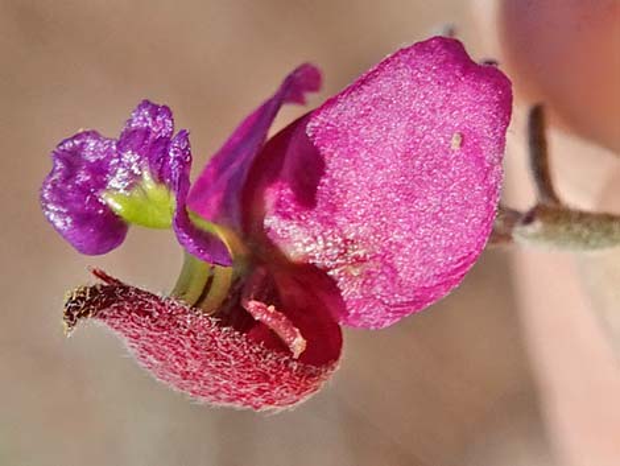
[INFO] physical length of the flower at column 290, row 223 (centimeters): 1.1
[INFO] the flower at column 290, row 223 depth from viewpoint (centimeters): 3.4
[INFO] camera range to the purple flower part at column 392, row 181 (centimeters): 3.3
